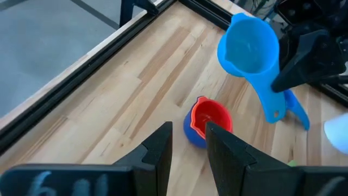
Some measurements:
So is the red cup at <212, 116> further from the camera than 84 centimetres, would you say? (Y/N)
N

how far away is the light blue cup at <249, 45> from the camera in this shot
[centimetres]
22.1

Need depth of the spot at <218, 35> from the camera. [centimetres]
54.1

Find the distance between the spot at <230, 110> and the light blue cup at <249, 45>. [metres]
0.217

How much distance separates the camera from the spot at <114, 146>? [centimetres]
30.0

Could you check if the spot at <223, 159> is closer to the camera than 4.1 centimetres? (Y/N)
N

